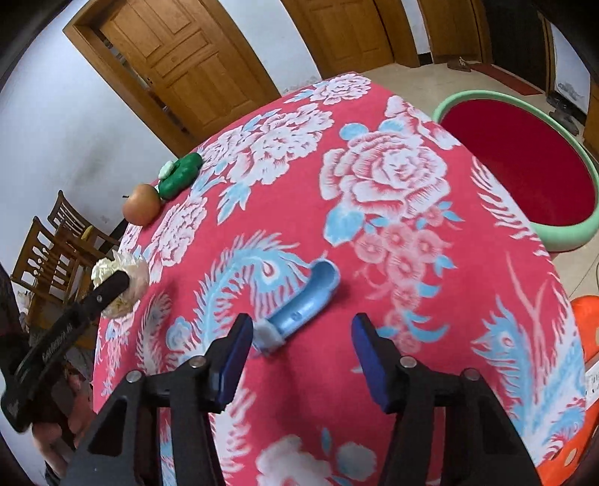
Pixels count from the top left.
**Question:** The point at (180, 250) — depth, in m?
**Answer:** Estimated at 0.240 meters.

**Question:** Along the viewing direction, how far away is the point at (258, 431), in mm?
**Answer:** The camera is 114 millimeters from the point at (258, 431).

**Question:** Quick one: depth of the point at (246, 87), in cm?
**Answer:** 146.3 centimeters or so.

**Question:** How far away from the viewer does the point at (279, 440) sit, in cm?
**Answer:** 10.8 centimeters from the camera.

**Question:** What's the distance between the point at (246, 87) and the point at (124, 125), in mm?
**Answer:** I get 1046 millimeters.

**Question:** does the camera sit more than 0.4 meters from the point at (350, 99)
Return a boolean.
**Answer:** false

